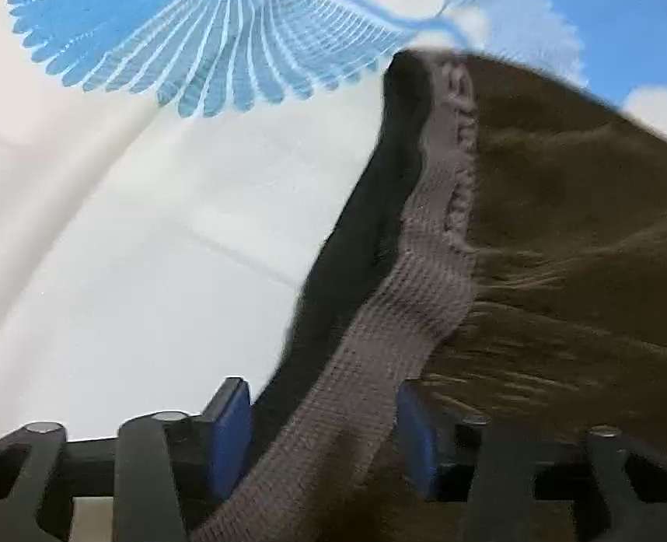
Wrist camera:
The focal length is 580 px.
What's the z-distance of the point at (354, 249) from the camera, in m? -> Its depth is about 0.250 meters.
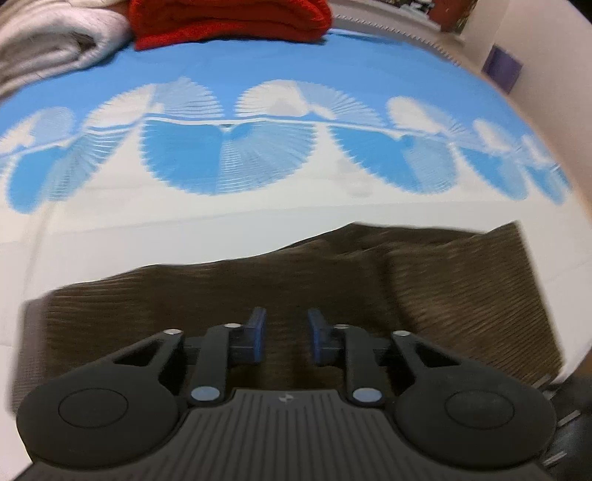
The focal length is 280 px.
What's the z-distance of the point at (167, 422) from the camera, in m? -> Its depth is about 0.047 meters.
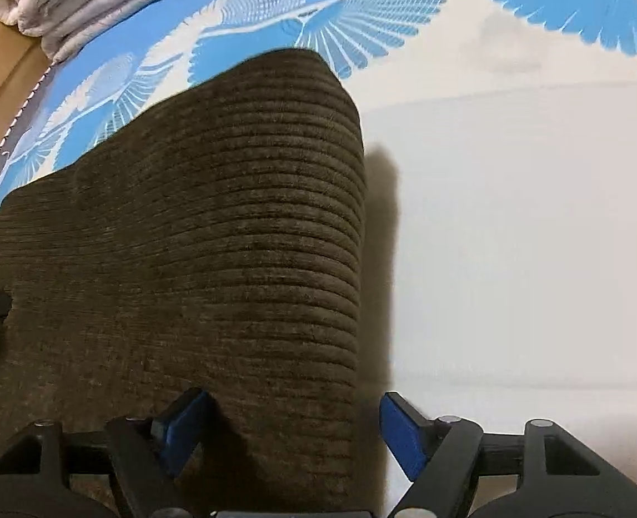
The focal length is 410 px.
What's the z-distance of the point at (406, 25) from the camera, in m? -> Its depth is about 0.295 meters.
